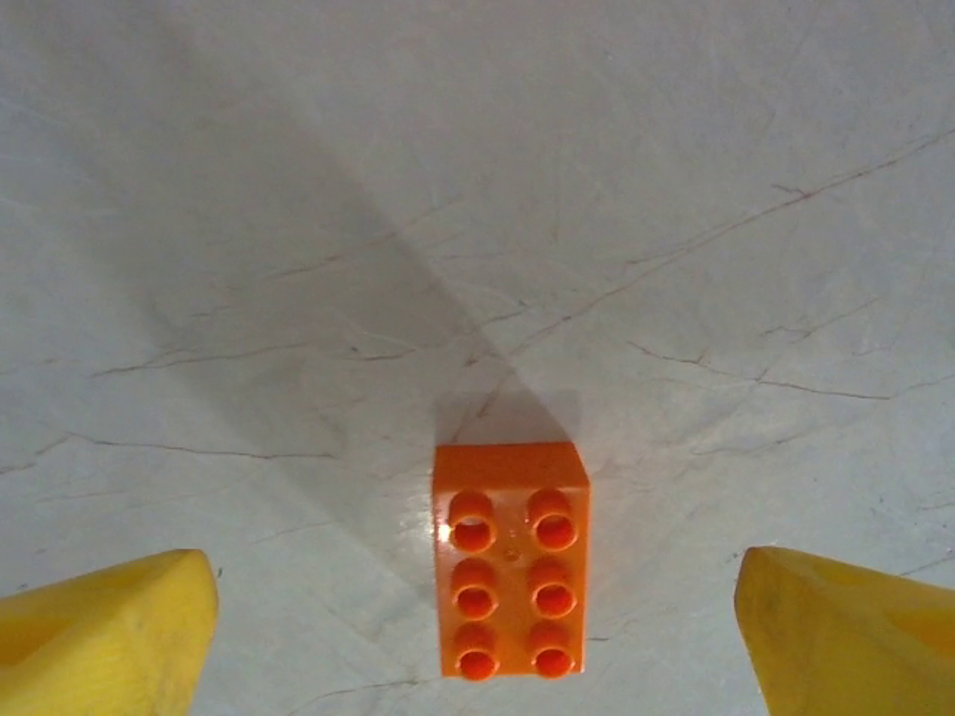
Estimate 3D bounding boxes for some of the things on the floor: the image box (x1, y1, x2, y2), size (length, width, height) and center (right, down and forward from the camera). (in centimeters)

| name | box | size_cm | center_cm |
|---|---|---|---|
| orange toy brick | [433, 443, 589, 680] | [4.6, 3.1, 2.3] | [0.7, 4.4, 12.8] |

